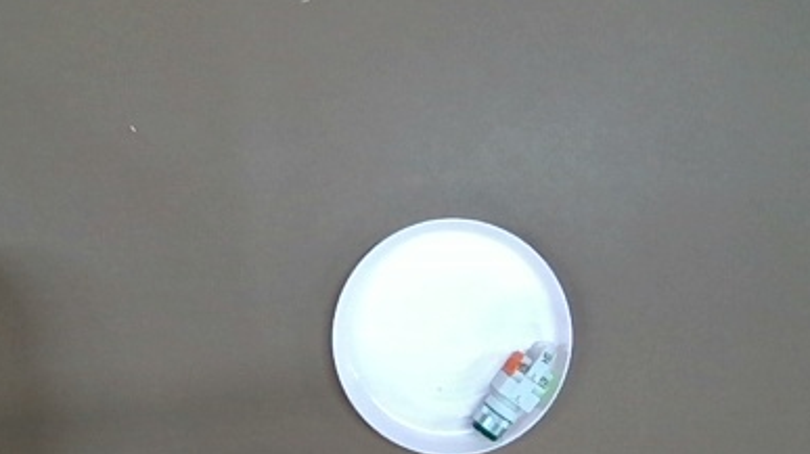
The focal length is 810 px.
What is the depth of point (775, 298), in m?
0.635
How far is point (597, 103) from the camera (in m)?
0.627
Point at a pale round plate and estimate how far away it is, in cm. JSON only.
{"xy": [451, 296], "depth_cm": 63.6}
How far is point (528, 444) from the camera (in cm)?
64.6
